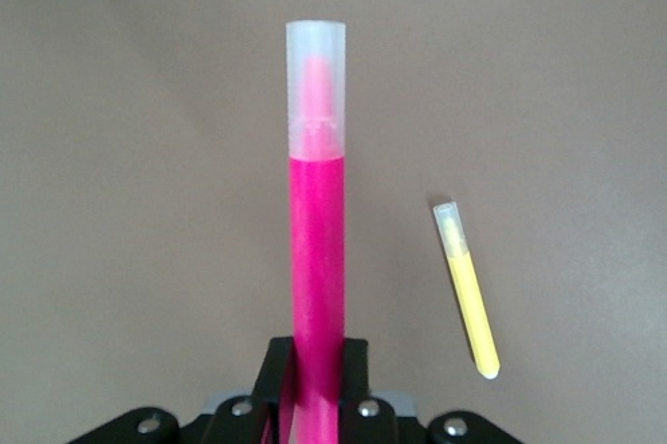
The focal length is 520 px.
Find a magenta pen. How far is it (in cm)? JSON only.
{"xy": [316, 40], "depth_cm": 12.4}
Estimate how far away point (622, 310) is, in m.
0.36
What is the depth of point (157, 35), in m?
0.33
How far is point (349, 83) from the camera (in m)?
0.33
